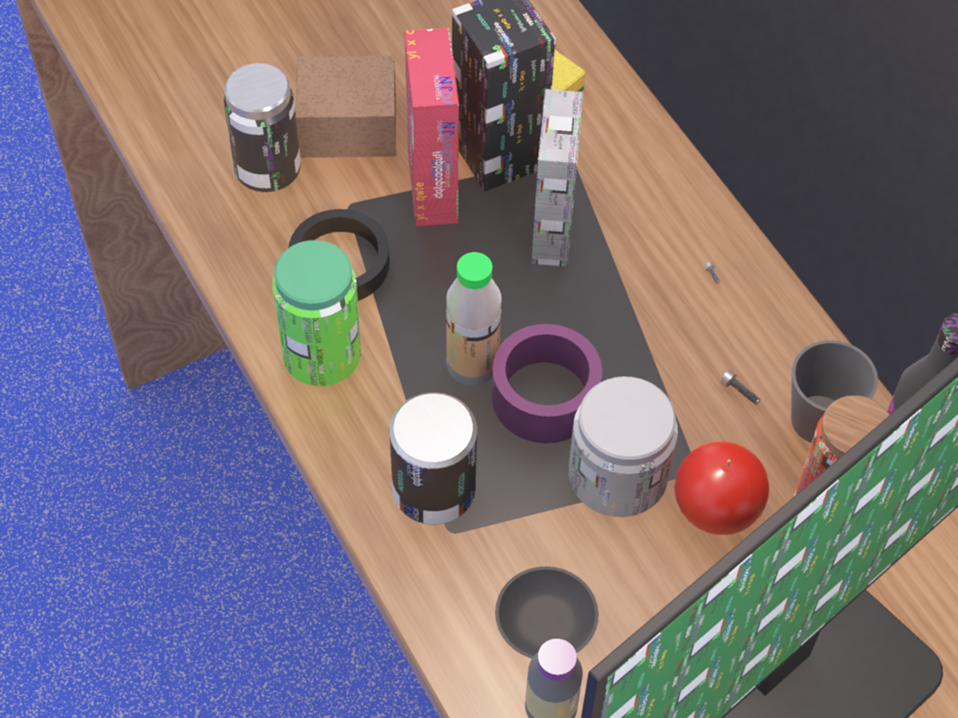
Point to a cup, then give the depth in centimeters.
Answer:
[827, 381], 165.3 centimeters

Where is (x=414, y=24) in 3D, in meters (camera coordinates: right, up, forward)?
(-0.068, 0.355, 1.917)

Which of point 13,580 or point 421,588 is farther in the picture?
point 13,580

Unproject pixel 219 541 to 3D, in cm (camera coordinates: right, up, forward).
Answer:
(-36.1, -25.3, 251.1)

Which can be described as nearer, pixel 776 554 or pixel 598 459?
pixel 776 554

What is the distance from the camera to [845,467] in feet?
3.681

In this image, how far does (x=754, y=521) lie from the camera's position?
1562mm

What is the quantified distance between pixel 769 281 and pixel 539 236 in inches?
9.00

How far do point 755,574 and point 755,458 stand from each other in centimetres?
43.3

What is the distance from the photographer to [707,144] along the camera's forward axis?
2.342 metres

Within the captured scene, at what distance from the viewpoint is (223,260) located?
174.7cm

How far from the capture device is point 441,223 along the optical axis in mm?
1773

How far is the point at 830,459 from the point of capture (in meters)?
1.494

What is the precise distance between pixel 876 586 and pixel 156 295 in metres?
1.253

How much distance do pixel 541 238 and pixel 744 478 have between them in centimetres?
32.3

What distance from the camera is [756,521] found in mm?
1602

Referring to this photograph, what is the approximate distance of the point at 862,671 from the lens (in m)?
1.516

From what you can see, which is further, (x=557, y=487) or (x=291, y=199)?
(x=291, y=199)
